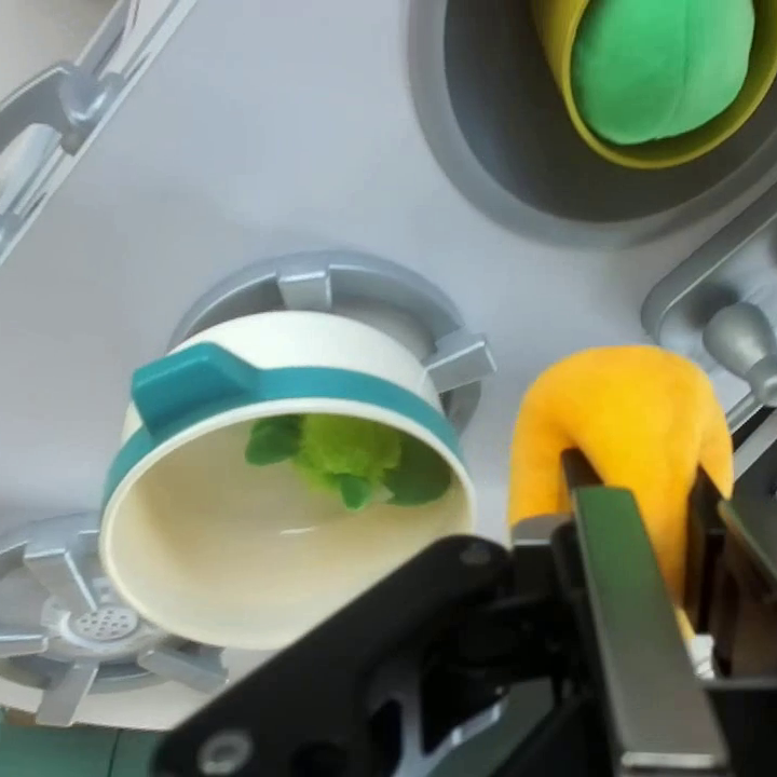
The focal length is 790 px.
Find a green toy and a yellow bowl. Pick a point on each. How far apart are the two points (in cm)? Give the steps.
Green toy: pixel (659, 55), depth ≈ 24.3 cm
Yellow bowl: pixel (636, 154), depth ≈ 27.8 cm
Difference in the image plane ≈ 2.0 cm
Depth difference = 27.8 − 24.3 = 3.5 cm
Distance = √(difference in the image plane² + depth difference²) = √(2.0² + 3.5²) = 4.0 cm
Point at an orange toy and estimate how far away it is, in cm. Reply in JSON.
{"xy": [621, 403], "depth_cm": 15.3}
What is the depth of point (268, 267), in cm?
29.1
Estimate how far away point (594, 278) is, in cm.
33.4
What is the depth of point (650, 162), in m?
0.279
